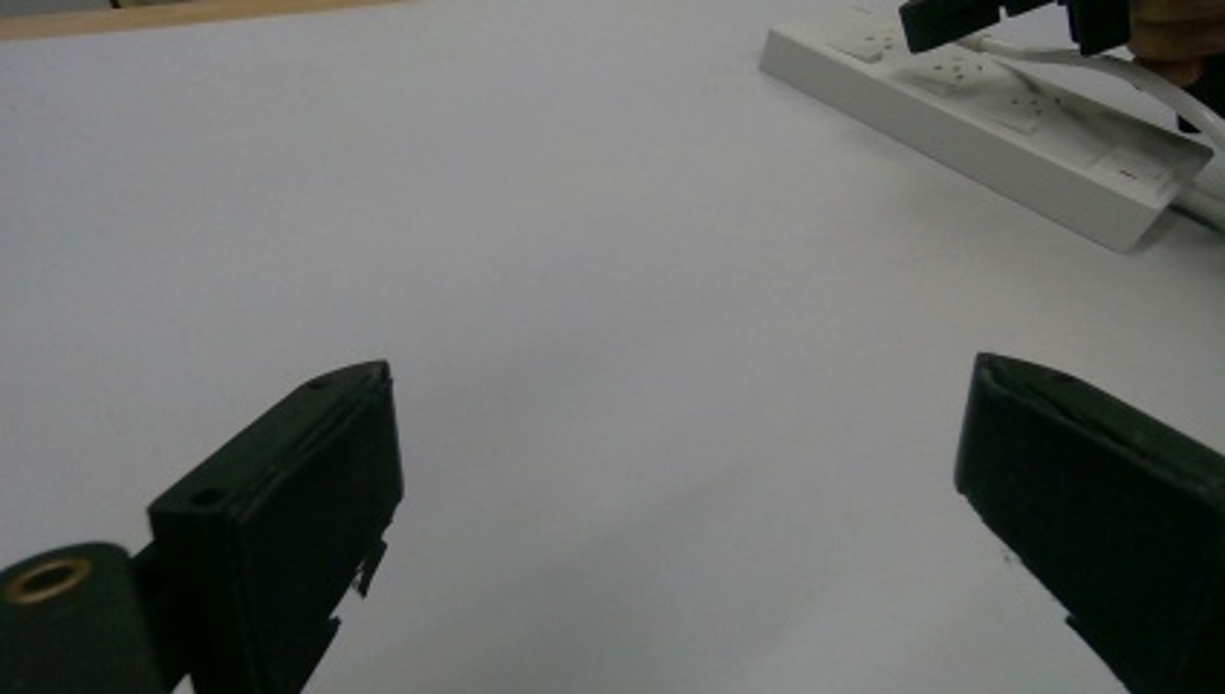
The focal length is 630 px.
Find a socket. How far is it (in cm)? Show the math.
Pixel: (1061, 151)
Opposite edges: (769, 34), (1169, 202)
Span in pixels = √((1169 - 769)² + (202 - 34)²) = 434 px
Actual span ≈ 20.8 cm
Depth = focal length · actual span / span in pixels = 630 · 20.8 / 434 = 30.2 cm
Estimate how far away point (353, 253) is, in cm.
23.2
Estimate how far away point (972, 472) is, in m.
0.089
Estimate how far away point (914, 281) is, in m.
0.247
